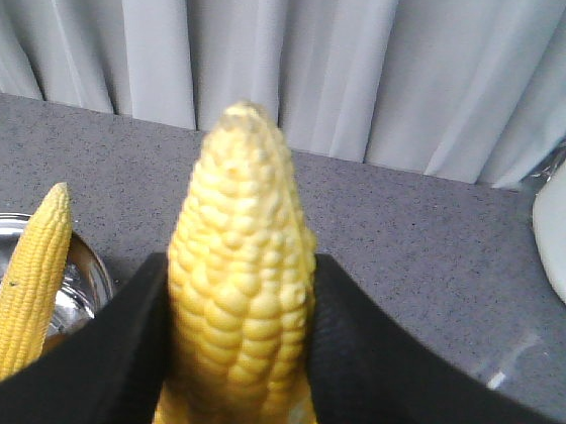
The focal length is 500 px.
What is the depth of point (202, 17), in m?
0.620
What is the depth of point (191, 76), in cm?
68.0
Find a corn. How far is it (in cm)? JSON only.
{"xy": [23, 308], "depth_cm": 43.1}
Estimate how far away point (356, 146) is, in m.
0.709
